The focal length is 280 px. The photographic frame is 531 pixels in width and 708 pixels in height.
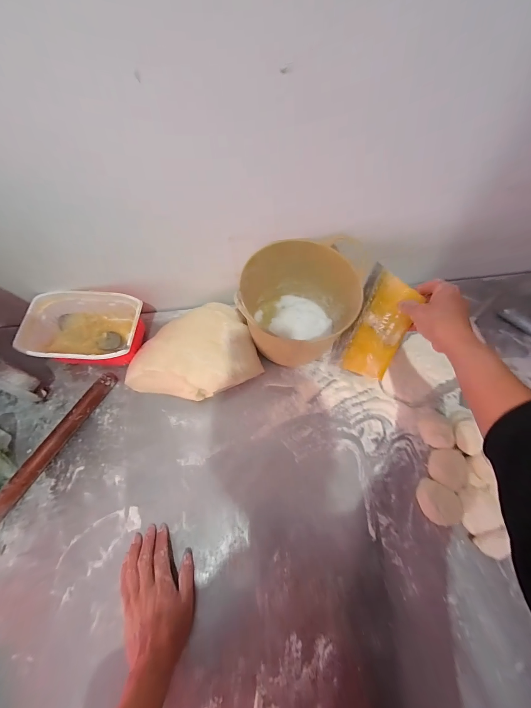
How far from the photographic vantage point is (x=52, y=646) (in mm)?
381

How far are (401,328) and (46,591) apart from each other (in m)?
0.66

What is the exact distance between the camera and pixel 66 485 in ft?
1.51

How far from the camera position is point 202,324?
0.52 meters

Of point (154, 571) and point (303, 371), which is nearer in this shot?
point (154, 571)

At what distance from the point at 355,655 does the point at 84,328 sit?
0.71 m

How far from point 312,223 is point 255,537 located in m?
0.64

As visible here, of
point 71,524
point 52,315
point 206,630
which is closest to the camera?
point 206,630

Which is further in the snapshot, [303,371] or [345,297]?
[303,371]

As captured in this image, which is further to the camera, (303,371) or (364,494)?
(303,371)

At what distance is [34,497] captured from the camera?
454 mm

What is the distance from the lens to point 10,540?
1.410 feet

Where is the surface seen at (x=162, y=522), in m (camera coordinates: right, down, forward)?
(-0.166, 0.271, 0.444)

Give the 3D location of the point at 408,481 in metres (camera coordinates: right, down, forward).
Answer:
(0.247, 0.220, 0.478)

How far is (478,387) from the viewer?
31.7cm

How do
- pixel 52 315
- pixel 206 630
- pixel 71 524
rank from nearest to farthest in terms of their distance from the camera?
pixel 206 630 → pixel 71 524 → pixel 52 315

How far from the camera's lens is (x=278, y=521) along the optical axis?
17.78 inches

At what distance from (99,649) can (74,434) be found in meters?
0.31

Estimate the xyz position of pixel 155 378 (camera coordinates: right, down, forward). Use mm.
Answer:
(-200, 44, 500)

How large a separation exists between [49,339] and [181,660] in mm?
563

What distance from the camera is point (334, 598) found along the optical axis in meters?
0.41

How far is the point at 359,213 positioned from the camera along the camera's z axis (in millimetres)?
596

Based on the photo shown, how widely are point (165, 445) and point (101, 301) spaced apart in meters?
0.31
